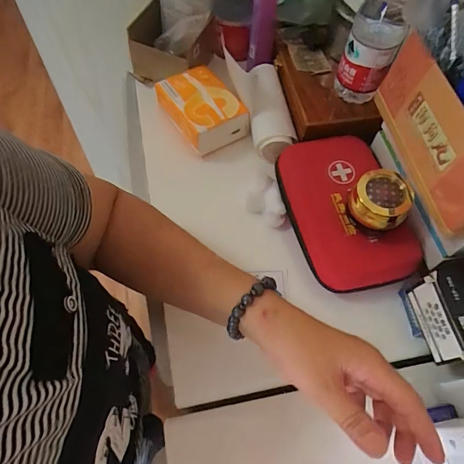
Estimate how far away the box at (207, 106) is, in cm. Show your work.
Endpoints: (178, 73), (229, 144)
True span ≈ 12.9 cm
Span in the image = √((229 − 178)² + (144 − 73)²) = 87 px
Focal length ≈ 380 px
Depth = focal length × true span ÷ span in the image = 380 × 12.9 ÷ 87 = 56.3 cm
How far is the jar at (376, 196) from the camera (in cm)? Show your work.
Endpoints: (347, 198), (414, 198)
True span ≈ 7.4 cm
Span in the image = 414 − 347 = 67 px
Depth = focal length × true span ÷ span in the image = 380 × 7.4 ÷ 67 = 42.0 cm
